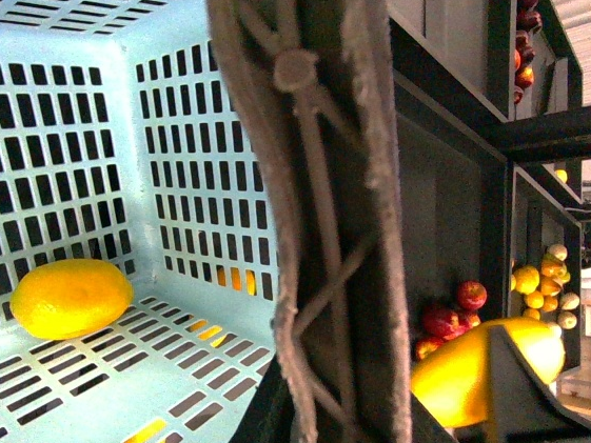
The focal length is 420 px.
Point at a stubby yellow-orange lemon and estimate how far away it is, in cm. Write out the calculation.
Position in the image: (73, 298)
Edge pixels: (59, 261), (83, 335)
Span in the image = √((83 − 59)² + (335 − 261)²) = 78 px
Actual span ≈ 5.3 cm
Distance = focal length × actual span ÷ span in the image = 420 × 5.3 ÷ 78 = 28.5 cm
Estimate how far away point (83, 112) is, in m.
0.30
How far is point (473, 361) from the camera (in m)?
0.22
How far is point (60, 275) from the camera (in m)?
0.28
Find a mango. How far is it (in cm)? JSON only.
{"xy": [470, 373], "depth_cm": 22.2}
